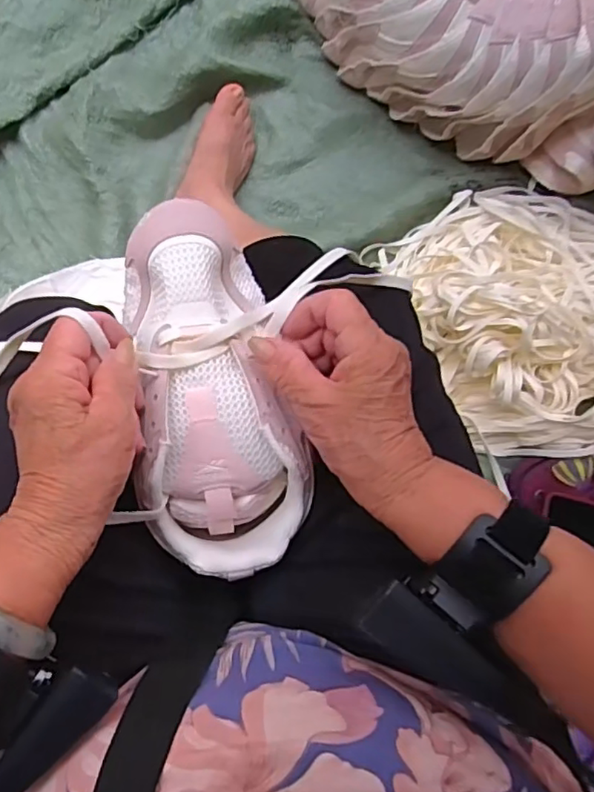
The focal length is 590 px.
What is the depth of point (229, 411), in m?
0.33
